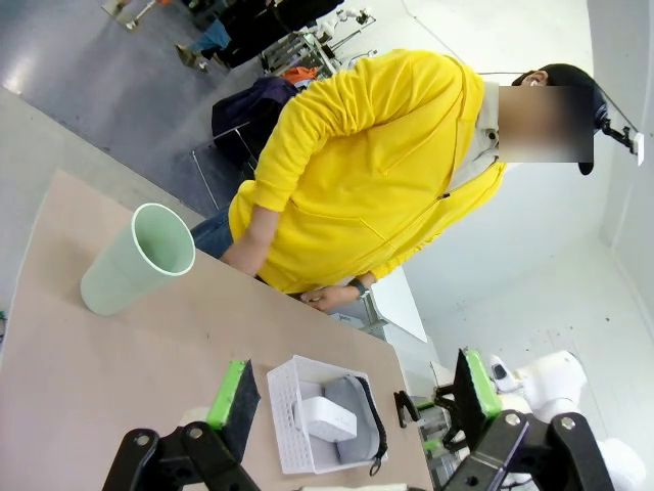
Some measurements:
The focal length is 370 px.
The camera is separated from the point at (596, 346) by 109.7 in.
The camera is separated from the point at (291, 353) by 30.2 in.
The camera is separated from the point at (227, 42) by 110.6 in.
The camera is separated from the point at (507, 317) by 137.6 in.
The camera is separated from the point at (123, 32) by 84.7 in.
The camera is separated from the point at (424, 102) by 25.9 in.
